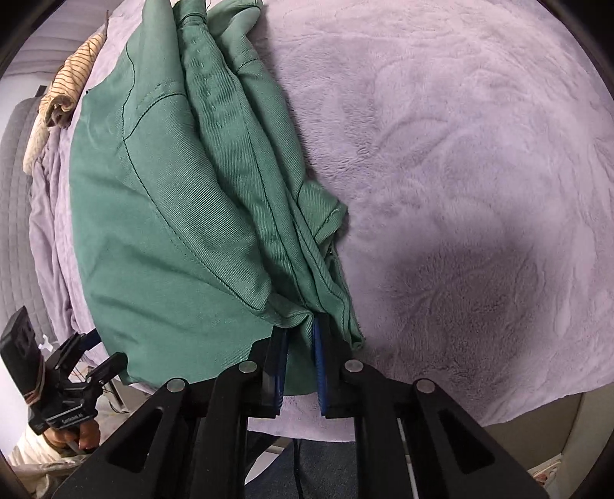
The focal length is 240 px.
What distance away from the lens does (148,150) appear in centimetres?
8.4

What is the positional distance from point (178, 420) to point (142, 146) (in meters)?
0.115

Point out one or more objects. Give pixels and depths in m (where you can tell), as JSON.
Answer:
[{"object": "garment", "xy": [173, 214], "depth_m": 0.087}, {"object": "striped yellow cloth", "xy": [61, 92]}, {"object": "grey padded headboard", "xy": [15, 191]}]

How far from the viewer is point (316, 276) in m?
0.109

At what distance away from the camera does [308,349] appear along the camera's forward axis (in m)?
0.112

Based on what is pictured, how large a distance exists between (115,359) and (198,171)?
240 mm

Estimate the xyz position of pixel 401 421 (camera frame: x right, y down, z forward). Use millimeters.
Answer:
(34, 55, 60)

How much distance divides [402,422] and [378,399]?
1.9 centimetres

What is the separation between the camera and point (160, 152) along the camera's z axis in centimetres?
8.3

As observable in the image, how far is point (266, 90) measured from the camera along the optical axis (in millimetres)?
91

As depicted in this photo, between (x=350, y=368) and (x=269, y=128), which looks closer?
(x=350, y=368)

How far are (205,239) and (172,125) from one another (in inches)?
2.19

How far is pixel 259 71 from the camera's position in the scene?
0.289ft

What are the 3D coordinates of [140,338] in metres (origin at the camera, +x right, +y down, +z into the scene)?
(-0.136, 0.066, 0.156)

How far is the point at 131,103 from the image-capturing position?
8.2cm

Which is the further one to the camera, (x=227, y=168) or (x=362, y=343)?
(x=362, y=343)

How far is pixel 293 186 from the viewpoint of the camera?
0.104 meters

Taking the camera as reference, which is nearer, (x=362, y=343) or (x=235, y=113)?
(x=235, y=113)
